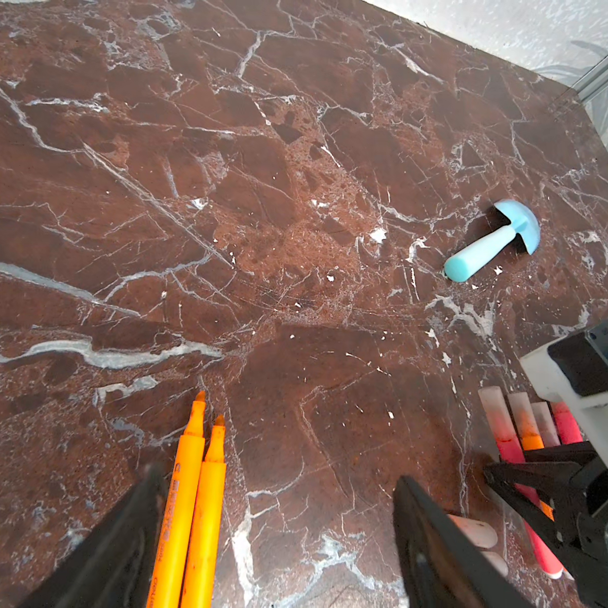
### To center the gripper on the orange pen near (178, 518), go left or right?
Left

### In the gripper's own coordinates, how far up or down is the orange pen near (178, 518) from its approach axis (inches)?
Down 3.7 in

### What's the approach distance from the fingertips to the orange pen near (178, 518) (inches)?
Around 2.2 in

